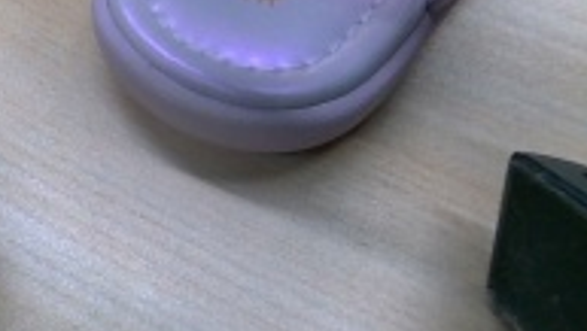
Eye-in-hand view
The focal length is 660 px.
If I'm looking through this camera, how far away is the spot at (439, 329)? 4.2 inches
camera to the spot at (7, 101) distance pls 4.4 inches
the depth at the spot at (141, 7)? 4.2 inches
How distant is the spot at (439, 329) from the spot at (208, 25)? 2.3 inches
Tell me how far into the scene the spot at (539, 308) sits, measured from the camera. 3.5 inches
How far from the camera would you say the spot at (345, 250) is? 4.3 inches
